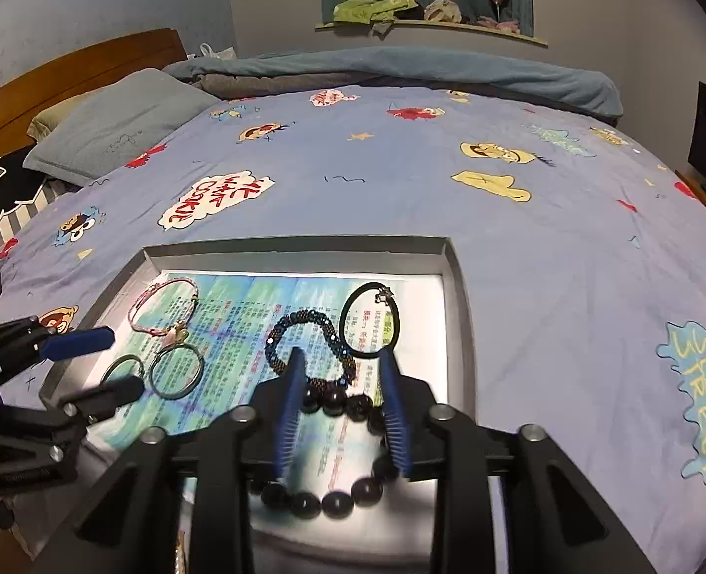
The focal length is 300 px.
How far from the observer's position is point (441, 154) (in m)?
0.41

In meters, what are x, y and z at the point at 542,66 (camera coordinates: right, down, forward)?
(0.689, -0.775, 0.705)

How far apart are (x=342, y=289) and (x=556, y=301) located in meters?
0.17

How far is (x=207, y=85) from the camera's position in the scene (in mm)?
933

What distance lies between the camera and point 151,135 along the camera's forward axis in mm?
654

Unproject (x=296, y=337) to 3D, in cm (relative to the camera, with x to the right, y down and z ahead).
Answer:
(-3.8, 3.4, 20.0)

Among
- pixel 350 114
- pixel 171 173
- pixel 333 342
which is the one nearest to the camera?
pixel 333 342

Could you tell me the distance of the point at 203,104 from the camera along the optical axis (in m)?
0.88

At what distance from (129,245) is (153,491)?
38.4 cm

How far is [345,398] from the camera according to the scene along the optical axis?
157 millimetres

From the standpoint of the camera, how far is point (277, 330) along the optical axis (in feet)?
0.67

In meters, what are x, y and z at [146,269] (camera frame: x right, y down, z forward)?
(-0.213, -0.018, 0.262)

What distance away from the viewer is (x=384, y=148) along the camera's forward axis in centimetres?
44.0

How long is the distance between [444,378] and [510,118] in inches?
27.21

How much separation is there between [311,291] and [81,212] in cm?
55.6

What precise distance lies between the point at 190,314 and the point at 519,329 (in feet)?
0.82

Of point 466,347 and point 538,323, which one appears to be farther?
point 538,323

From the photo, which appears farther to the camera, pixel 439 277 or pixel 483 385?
pixel 439 277

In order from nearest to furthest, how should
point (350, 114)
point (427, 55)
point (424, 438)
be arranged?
point (424, 438)
point (350, 114)
point (427, 55)

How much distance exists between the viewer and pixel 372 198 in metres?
0.33

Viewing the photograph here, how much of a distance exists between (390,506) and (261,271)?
0.20 m

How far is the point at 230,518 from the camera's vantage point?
42 mm

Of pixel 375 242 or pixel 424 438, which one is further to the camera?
pixel 375 242
